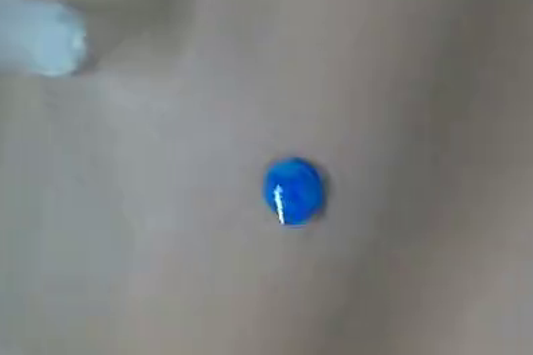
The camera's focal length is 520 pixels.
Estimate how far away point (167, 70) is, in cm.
58.1
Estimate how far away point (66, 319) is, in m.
0.655
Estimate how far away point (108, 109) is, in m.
0.615
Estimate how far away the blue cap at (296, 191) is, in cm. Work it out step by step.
True size ≈ 6.8 cm
Edge pixels: (275, 162), (313, 215)
Apparent size = √((313 − 275)² + (215 − 162)²) = 65 px
Depth = focal length × true size ÷ apparent size = 520 × 6.8 ÷ 65 = 54.4 cm
